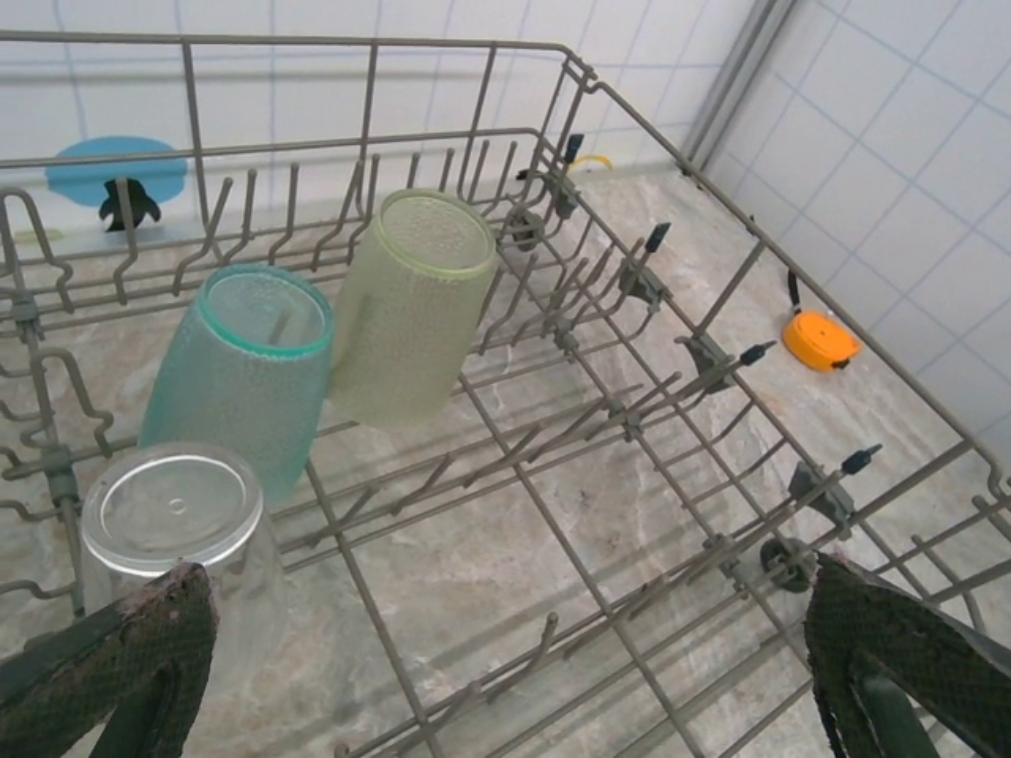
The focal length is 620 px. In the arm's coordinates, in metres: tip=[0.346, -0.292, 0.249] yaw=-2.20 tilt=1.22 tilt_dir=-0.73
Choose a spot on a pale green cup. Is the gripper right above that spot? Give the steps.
Pale green cup: pixel (411, 302)
Going straight down, the gripper lands: below the picture
Gap right in the picture ≈ -0.017 m
Gap up in the picture ≈ 0.175 m
Picture right, in the arm's axes = (cos(yaw), sin(yaw)) = (cos(-2.20), sin(-2.20)) = (-0.589, -0.808)
Picture up, in the arm's axes = (-sin(yaw), cos(yaw)) = (0.808, -0.589)
Move = gap right × picture right + gap up × picture up = -0.017 × (-0.589, -0.808) + 0.175 × (0.808, -0.589) = (0.151, -0.089) m
Target = tip + move = (0.346, -0.292) + (0.151, -0.089) = (0.497, -0.381) m
Length of the move = √(0.151² + (-0.089)²) = 0.175 m
Lined up (within 0.02 m)? 0.175 ≥ 0.02, so no
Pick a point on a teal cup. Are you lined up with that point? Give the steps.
Teal cup: pixel (239, 387)
Going straight down, the gripper lands: below the picture
Gap right in the picture ≈ -0.078 m
Gap up in the picture ≈ 0.120 m
Picture right, in the arm's axes = (cos(yaw), sin(yaw)) = (cos(-2.20), sin(-2.20)) = (-0.589, -0.808)
Picture up, in the arm's axes = (-sin(yaw), cos(yaw)) = (0.808, -0.589)
Move = gap right × picture right + gap up × picture up = -0.078 × (-0.589, -0.808) + 0.120 × (0.808, -0.589) = (0.143, -0.008) m
Target = tip + move = (0.346, -0.292) + (0.143, -0.008) = (0.489, -0.300) m
Length of the move = √(0.143² + (-0.008)²) = 0.143 m
Lined up (within 0.02 m)? 0.143 ≥ 0.02, so no
